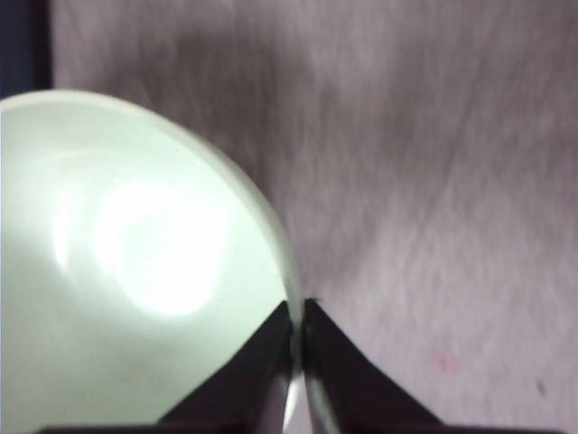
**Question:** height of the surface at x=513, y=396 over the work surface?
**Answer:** 0.0 cm

